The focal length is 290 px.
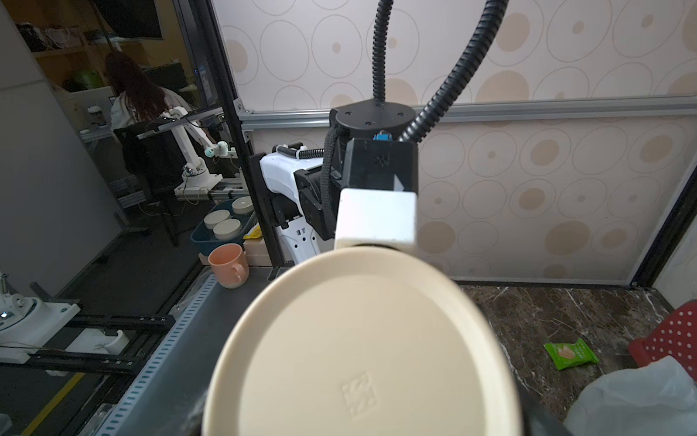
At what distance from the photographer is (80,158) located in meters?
2.307

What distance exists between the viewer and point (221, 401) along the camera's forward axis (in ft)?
0.241

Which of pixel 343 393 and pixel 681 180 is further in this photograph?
pixel 681 180

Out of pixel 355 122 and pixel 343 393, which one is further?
pixel 355 122

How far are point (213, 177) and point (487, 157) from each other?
1200 mm

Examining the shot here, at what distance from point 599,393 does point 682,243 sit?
0.674 meters

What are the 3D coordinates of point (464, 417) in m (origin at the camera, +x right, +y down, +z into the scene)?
(0.027, 0.044, 0.066)

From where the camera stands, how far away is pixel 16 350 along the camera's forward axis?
71.3 cm

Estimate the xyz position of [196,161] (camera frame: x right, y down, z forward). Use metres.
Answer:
(-0.660, -0.227, 1.313)

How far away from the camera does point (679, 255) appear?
0.666 meters

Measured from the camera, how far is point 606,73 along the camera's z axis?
54.8 cm

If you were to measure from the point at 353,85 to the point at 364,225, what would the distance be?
0.588 m

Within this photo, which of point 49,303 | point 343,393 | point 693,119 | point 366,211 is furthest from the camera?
point 49,303

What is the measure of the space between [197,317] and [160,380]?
0.161 m

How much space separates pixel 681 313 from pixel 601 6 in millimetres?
525

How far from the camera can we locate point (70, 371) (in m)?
0.700

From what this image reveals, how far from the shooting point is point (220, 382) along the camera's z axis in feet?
0.247

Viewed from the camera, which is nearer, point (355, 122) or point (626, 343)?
point (355, 122)

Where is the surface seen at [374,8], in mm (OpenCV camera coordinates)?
(49, -365, 554)

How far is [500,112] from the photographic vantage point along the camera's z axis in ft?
1.934

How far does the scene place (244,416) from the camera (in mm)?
72

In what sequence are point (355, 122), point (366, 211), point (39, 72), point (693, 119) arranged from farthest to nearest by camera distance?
point (39, 72), point (693, 119), point (355, 122), point (366, 211)

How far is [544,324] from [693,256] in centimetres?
36.7
